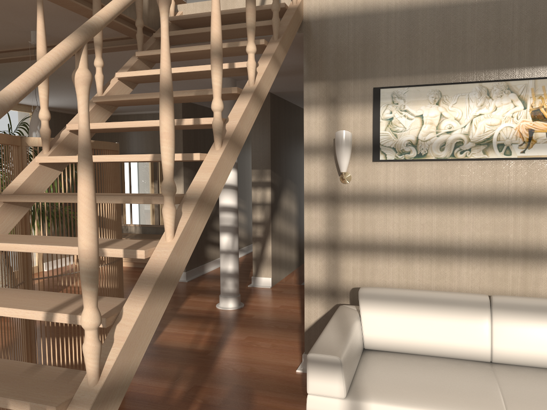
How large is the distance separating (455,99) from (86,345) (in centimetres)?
261

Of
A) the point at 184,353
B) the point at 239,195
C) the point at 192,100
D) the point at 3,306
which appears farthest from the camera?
the point at 239,195

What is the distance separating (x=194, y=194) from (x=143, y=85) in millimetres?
3763

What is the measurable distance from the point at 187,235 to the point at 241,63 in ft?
3.94

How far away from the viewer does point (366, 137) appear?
3.19 meters

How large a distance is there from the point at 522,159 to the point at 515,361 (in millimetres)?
1203

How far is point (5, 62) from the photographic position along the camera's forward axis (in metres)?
4.07

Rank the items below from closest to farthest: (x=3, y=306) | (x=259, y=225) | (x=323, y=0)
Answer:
(x=3, y=306) → (x=323, y=0) → (x=259, y=225)

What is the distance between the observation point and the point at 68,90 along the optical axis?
550cm

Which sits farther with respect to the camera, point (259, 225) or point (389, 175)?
point (259, 225)

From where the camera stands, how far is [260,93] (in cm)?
246

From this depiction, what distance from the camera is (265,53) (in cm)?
268

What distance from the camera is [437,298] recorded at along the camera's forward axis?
2.71 metres

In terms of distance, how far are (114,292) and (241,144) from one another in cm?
152

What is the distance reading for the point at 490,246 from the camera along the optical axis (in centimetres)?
300

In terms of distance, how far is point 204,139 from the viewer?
6752 millimetres

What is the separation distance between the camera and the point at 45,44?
2.30m

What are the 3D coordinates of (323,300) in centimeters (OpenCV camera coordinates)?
(36, 68, 337)

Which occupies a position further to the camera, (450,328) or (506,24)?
(506,24)

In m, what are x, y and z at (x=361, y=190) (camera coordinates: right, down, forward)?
(0.60, -0.10, 3.23)

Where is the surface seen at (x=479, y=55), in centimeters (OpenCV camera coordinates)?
(128, -93, 295)

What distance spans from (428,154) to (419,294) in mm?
919

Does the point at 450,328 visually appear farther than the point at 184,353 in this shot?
No
